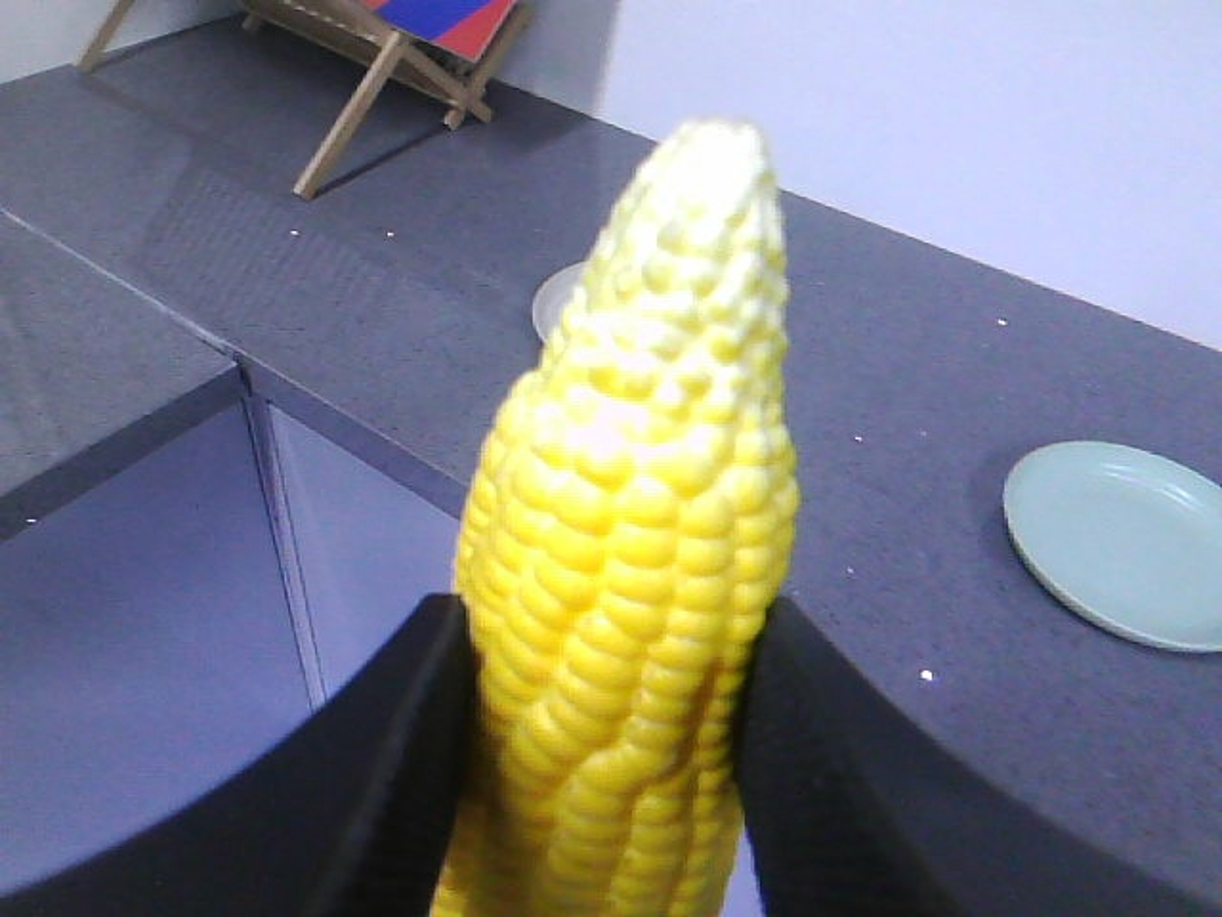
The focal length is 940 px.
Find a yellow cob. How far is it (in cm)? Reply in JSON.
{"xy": [625, 539], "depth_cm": 9.7}
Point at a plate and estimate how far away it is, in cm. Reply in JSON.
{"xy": [1114, 524], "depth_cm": 73.0}
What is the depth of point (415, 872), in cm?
8.8
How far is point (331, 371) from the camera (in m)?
0.814
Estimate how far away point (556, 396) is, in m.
0.103
